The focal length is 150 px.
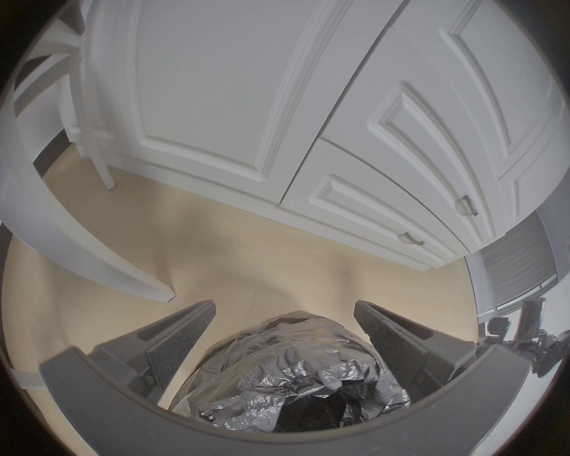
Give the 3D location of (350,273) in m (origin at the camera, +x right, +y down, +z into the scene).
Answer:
(0.200, 0.138, 0.440)

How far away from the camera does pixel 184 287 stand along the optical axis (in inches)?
10.72

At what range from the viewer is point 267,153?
24.9 centimetres

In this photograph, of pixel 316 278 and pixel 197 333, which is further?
pixel 316 278

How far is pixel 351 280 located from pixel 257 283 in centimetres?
28.3

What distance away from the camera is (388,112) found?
154 millimetres

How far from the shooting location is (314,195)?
31.4 centimetres

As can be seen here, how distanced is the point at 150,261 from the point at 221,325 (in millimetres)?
205

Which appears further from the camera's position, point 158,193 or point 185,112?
point 158,193

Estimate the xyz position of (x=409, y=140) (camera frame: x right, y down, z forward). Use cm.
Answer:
(19.2, -13.5, 17.5)

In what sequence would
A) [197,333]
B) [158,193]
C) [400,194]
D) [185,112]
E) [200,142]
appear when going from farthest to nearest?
[158,193] → [400,194] → [200,142] → [185,112] → [197,333]

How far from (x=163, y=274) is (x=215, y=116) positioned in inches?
12.51

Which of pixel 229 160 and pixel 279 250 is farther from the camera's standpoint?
pixel 279 250

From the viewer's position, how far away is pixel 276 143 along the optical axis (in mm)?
230

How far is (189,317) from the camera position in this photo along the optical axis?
64 mm

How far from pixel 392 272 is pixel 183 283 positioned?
684mm

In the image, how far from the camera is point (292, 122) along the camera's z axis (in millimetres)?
197

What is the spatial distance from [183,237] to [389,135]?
0.45m

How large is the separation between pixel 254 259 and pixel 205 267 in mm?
114

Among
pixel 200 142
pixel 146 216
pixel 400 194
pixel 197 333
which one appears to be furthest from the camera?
pixel 146 216

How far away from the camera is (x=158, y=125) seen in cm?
20.5

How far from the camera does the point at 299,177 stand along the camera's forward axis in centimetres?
28.2

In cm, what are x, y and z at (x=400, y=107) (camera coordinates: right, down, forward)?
(15.6, -16.3, 14.2)
